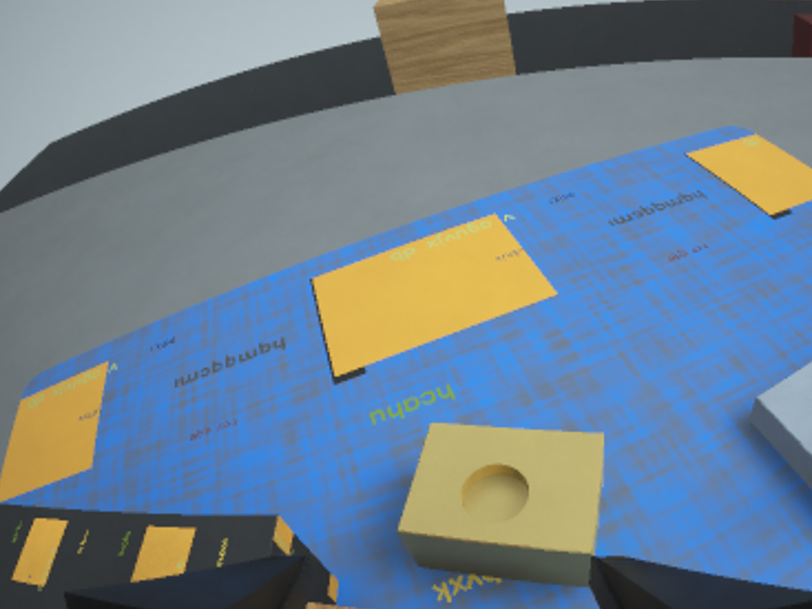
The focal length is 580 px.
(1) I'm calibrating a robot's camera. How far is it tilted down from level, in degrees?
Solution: Approx. 39°
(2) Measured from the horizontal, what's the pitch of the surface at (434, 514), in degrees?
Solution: Approx. 0°
